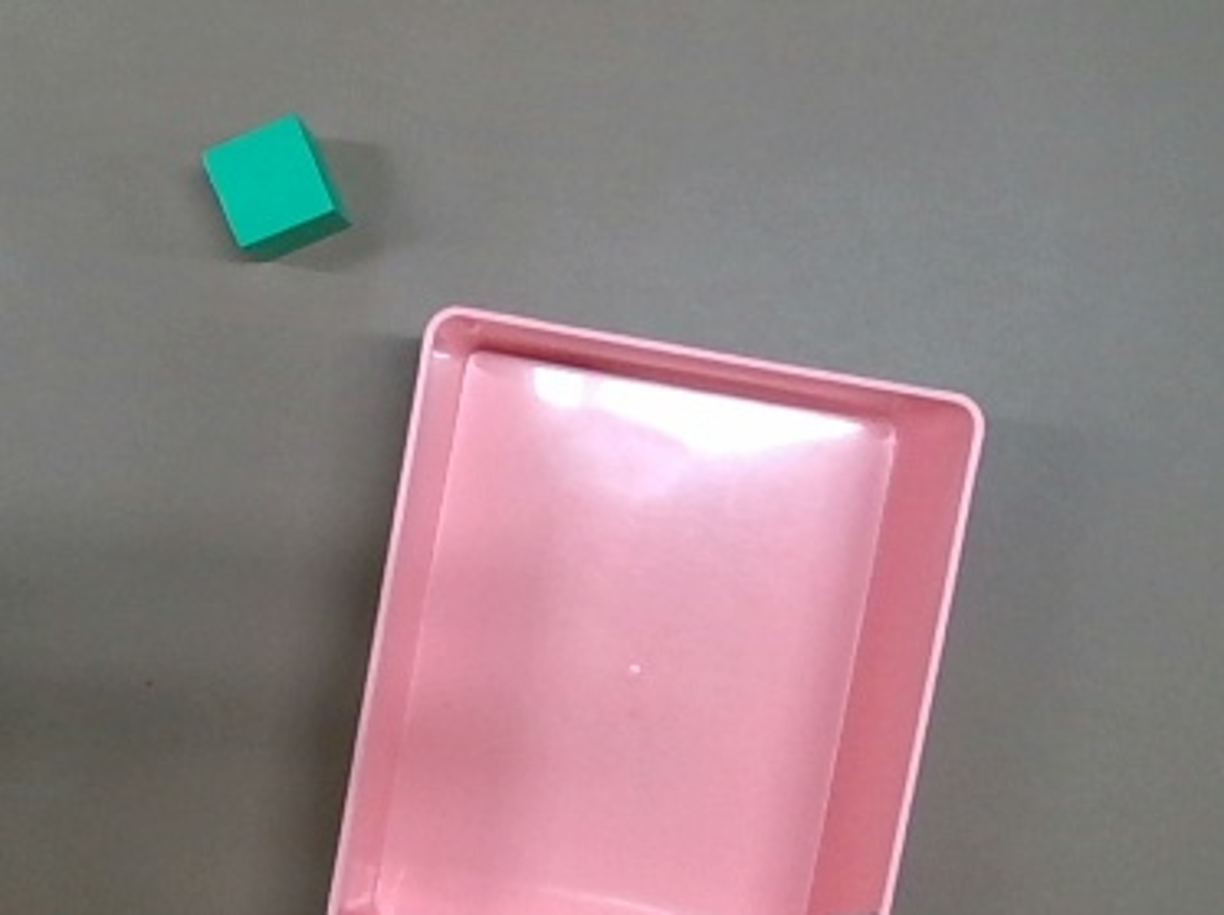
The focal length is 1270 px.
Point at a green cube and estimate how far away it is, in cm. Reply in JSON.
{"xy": [280, 201], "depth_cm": 59.3}
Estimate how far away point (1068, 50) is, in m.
0.623
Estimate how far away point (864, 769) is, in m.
0.602
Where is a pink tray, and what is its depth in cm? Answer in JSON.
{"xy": [674, 562], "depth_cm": 64.1}
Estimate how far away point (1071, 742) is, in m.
0.639
